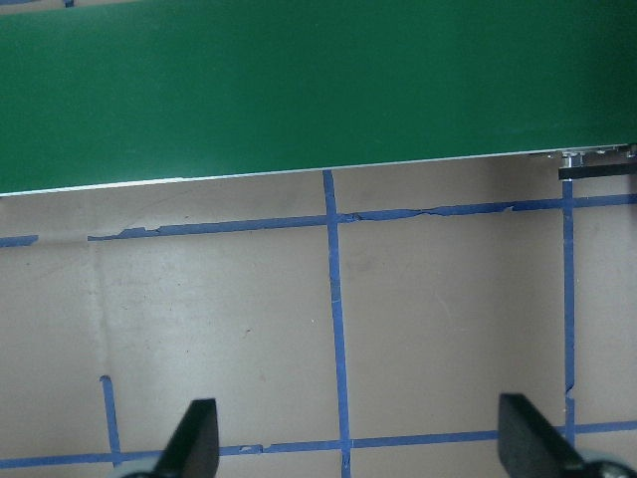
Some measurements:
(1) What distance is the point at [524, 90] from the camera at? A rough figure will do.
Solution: 383 millimeters
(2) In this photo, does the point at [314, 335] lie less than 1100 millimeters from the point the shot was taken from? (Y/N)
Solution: Y
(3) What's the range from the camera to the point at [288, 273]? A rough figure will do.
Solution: 472 millimeters
